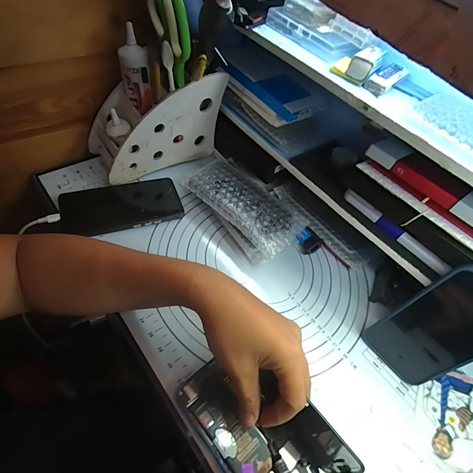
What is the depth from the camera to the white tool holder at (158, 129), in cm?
45.8
